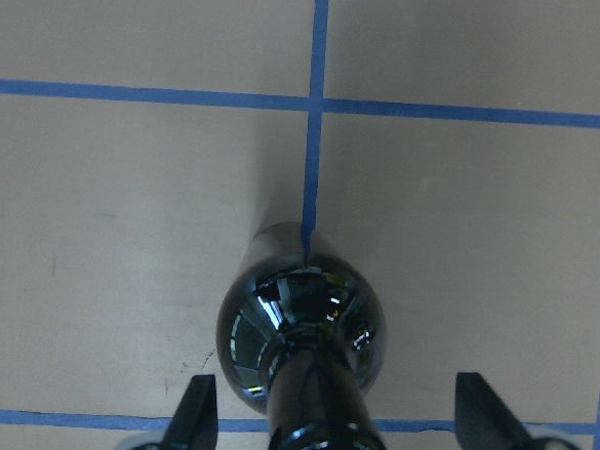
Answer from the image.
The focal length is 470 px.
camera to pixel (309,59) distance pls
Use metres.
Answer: 0.334 m.
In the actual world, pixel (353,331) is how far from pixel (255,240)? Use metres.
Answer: 0.163 m.
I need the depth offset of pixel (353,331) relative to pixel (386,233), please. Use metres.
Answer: -0.168 m.
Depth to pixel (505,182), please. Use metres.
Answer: 0.352 m.
